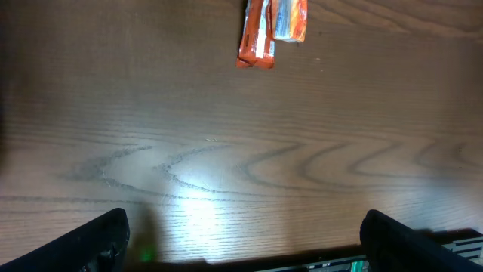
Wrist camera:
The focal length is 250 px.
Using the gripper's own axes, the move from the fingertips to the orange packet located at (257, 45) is 0.018 m right, 0.039 m up and 0.255 m forward.
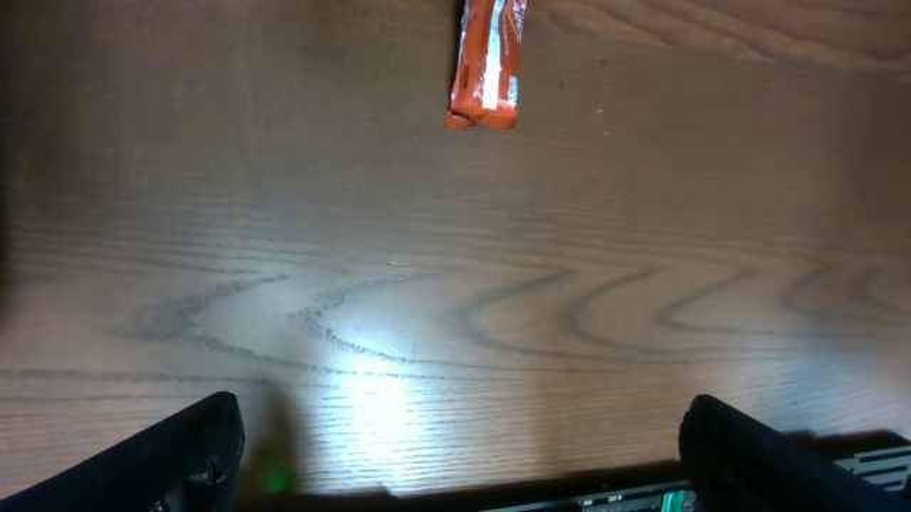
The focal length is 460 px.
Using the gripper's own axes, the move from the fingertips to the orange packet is 0.018 m right, 0.040 m up and 0.255 m forward.
